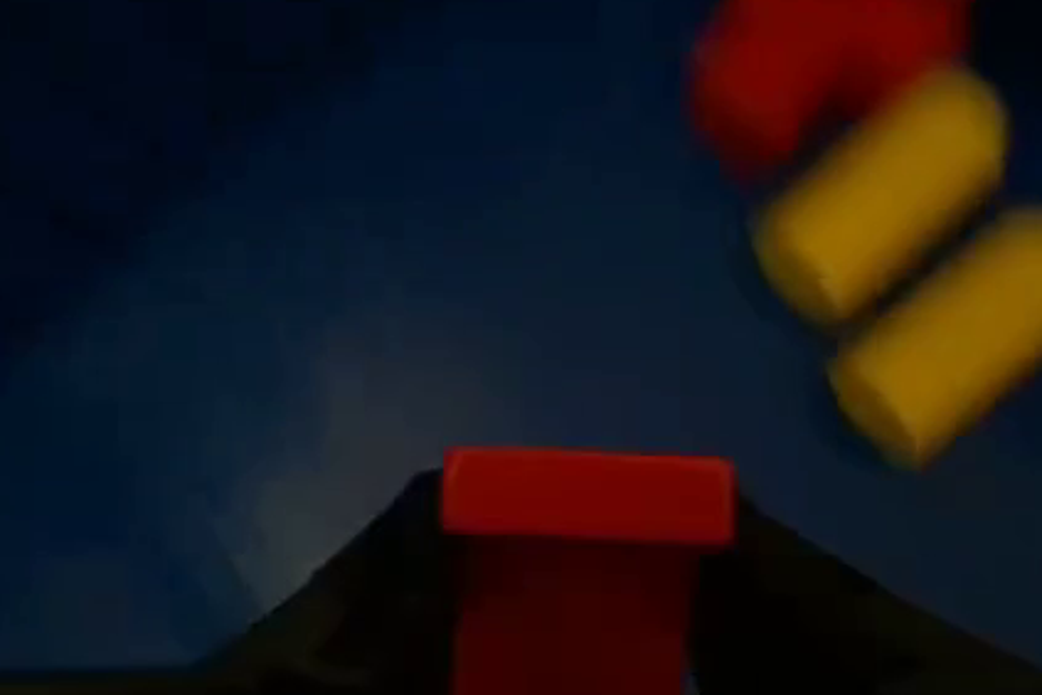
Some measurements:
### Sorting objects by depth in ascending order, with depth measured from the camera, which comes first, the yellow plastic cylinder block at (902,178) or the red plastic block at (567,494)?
the red plastic block

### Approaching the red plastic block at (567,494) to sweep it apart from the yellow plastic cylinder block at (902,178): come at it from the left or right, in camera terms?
right

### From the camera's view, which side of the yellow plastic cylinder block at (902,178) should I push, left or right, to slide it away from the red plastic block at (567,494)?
left

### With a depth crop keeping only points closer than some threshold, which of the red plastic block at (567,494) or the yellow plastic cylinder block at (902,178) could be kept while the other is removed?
the red plastic block

